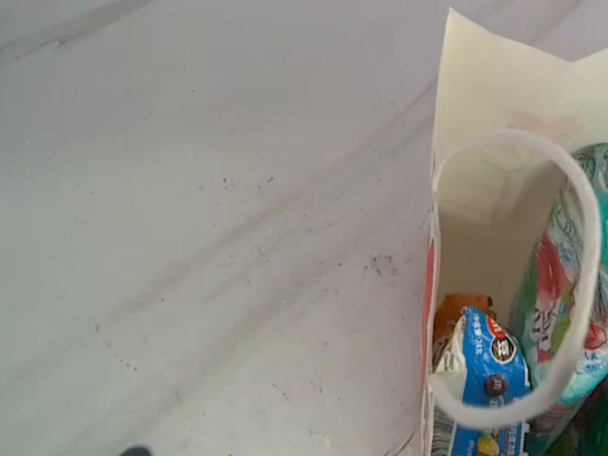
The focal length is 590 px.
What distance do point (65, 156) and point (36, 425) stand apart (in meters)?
0.183

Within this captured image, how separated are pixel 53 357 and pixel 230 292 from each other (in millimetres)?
119

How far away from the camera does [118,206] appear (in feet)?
1.668

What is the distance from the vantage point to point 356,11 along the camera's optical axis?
1.800ft

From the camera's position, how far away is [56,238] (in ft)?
1.654

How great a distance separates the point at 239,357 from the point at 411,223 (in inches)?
6.12

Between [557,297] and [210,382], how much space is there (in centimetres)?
28.1

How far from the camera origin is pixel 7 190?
51.9 cm

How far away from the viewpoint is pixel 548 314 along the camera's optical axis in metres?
0.249

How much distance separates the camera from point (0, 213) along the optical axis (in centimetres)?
51.4

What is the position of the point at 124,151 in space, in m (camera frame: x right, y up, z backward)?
(-0.135, 0.061, -0.522)

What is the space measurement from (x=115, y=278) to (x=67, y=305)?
0.111 feet

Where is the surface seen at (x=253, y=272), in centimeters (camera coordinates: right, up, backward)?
(-3.2, -2.8, -48.2)

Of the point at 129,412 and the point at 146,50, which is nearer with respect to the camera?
the point at 129,412

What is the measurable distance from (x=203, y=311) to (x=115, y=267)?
0.072 meters

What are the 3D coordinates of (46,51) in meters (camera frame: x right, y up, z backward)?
(-0.207, 0.143, -0.556)

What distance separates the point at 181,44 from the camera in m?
0.550

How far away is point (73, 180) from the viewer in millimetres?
518

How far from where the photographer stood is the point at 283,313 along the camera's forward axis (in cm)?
47.0

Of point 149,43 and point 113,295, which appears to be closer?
point 113,295
